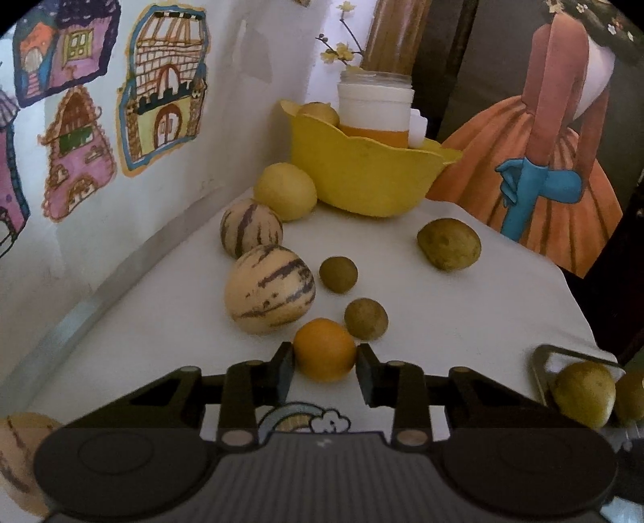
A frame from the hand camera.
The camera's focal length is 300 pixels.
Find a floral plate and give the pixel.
not in this picture
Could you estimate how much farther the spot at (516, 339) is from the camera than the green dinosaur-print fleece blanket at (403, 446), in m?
not in frame
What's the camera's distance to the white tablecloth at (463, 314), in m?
about 0.241 meters
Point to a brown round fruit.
(365, 319)
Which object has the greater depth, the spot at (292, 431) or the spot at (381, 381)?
the spot at (292, 431)
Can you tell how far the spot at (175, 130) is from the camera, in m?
about 0.158 meters
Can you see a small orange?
yes
